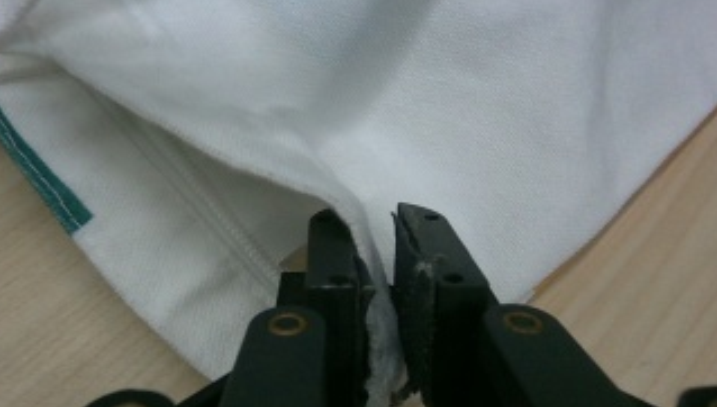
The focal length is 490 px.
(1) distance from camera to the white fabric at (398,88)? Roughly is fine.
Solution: around 15 cm
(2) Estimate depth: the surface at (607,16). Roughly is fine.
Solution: around 19 cm
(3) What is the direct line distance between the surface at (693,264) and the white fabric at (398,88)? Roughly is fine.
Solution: around 10 cm
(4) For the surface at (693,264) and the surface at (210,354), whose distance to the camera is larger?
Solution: the surface at (693,264)
